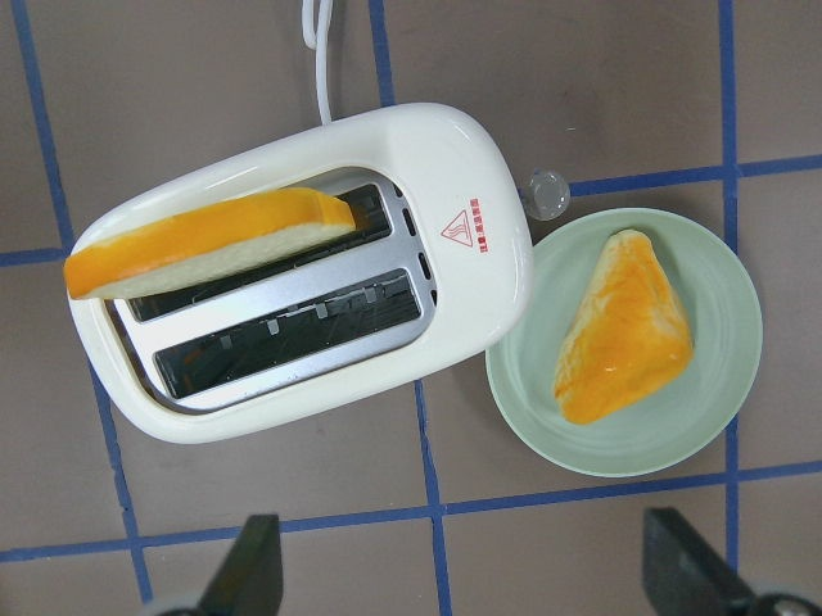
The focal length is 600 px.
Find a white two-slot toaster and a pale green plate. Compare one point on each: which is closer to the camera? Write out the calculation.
White two-slot toaster: at (278, 343), depth ≈ 31.0 cm
Pale green plate: at (663, 429), depth ≈ 45.5 cm
Comparison: 31.0 < 45.5
Closer: white two-slot toaster
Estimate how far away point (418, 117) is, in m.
0.27
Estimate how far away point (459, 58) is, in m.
0.41
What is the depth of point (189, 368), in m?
0.31
